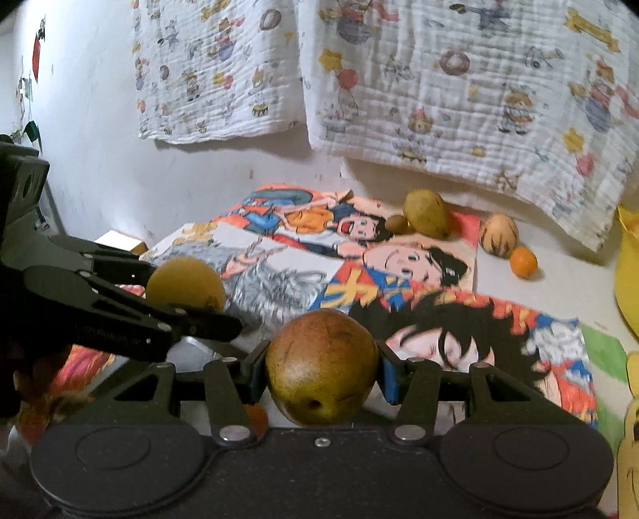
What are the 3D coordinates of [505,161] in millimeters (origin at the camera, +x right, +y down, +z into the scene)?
(218, -135, 290)

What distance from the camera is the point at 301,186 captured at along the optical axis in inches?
19.43

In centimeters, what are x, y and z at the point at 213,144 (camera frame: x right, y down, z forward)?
(-22.3, -26.4, 53.7)

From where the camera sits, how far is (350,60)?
0.284 meters

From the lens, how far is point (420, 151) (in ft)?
1.103

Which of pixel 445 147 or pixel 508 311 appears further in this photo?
pixel 445 147

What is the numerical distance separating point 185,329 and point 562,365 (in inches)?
11.13

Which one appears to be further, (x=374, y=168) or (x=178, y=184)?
(x=178, y=184)

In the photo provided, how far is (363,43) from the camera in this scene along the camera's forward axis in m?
0.272

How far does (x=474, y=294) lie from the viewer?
26.4 centimetres

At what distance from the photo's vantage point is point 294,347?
10.6 centimetres

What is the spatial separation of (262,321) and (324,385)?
0.174 metres

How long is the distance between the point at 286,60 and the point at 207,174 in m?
0.330

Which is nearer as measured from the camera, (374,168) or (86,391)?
(86,391)

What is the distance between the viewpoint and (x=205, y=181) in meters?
0.608

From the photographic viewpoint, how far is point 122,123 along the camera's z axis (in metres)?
0.662

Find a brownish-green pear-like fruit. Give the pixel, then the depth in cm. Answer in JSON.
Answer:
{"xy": [322, 365], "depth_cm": 9.9}

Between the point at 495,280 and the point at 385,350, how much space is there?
240mm
